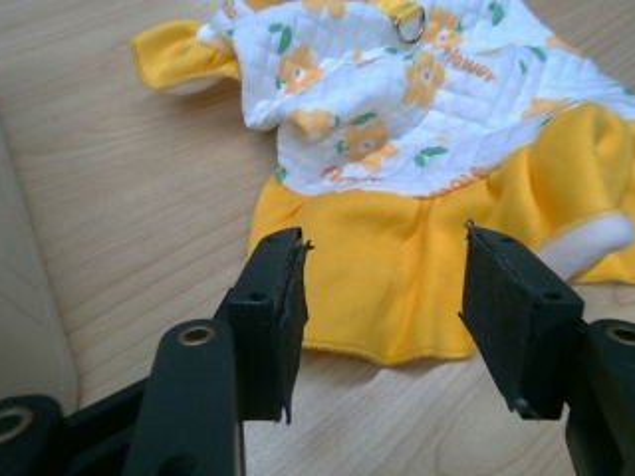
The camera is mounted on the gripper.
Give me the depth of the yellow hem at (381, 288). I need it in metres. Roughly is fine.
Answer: roughly 0.16 m
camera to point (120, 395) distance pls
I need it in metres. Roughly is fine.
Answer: roughly 0.07 m
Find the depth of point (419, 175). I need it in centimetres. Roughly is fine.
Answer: roughly 19 cm
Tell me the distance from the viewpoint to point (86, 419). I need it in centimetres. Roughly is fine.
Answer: roughly 6 cm
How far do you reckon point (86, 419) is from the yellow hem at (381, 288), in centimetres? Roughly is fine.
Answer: roughly 12 cm
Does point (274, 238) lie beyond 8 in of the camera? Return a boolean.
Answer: false
